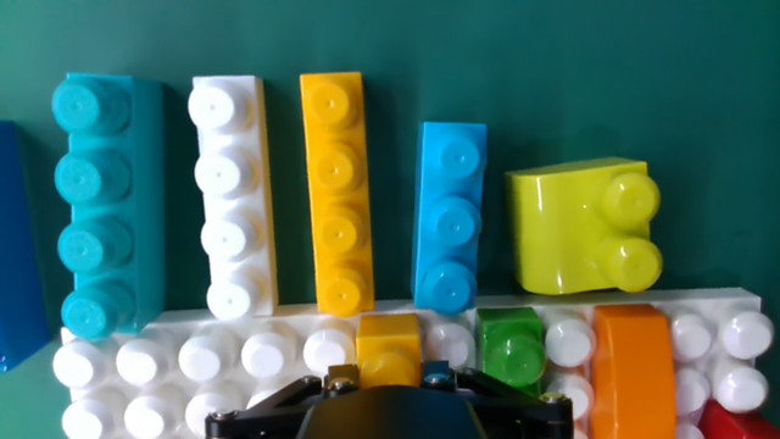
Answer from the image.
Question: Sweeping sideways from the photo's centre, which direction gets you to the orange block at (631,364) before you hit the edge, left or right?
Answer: Right.

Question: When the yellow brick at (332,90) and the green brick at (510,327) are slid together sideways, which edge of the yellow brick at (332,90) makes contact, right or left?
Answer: Right.

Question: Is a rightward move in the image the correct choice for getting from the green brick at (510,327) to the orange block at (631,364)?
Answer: Yes.

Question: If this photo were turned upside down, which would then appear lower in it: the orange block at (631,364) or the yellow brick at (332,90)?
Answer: The yellow brick.

